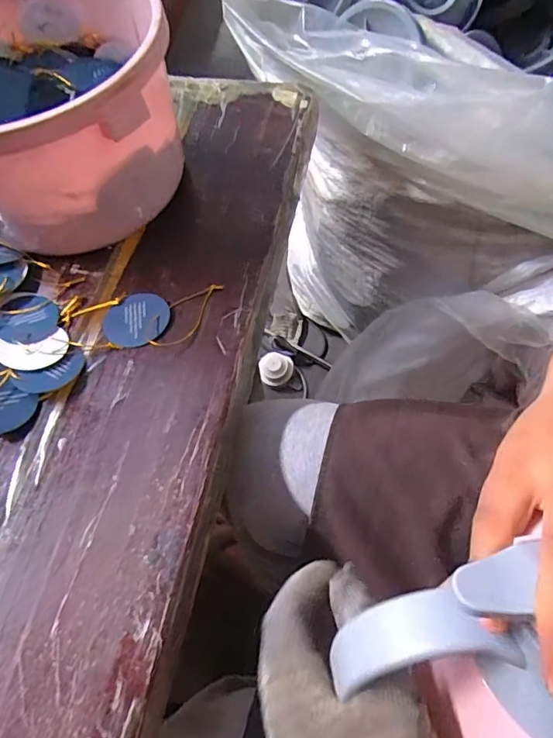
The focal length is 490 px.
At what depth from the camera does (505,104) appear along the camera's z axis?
0.423 meters

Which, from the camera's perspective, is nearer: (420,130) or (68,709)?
(68,709)

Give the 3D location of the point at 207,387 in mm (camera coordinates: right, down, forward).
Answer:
(-51, 14, 363)

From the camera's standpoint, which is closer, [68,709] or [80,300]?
[68,709]

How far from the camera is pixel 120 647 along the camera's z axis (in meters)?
0.288

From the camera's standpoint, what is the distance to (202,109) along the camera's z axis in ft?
1.694

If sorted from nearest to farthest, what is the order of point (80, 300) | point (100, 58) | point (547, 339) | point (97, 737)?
point (97, 737) → point (80, 300) → point (100, 58) → point (547, 339)

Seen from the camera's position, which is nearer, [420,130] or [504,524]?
[504,524]

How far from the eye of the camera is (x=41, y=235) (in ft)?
1.354

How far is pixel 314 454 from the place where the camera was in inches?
14.72

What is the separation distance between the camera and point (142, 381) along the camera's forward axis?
1.215ft

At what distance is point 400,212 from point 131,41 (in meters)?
0.350

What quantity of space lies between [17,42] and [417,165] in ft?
1.312

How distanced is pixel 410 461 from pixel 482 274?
0.422 metres

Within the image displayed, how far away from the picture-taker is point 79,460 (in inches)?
13.47

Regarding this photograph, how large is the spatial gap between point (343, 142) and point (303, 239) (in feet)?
1.353

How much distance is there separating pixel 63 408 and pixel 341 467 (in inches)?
8.34

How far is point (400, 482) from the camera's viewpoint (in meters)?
0.365

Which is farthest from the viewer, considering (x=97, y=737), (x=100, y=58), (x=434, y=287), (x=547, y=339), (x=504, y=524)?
(x=434, y=287)

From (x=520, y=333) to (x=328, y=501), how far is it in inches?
14.44

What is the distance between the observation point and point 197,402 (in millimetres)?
359

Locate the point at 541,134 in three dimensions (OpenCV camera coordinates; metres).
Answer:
(0.232, -0.204, 0.426)

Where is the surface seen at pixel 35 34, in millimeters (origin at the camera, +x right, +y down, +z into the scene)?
(-211, -293, 428)
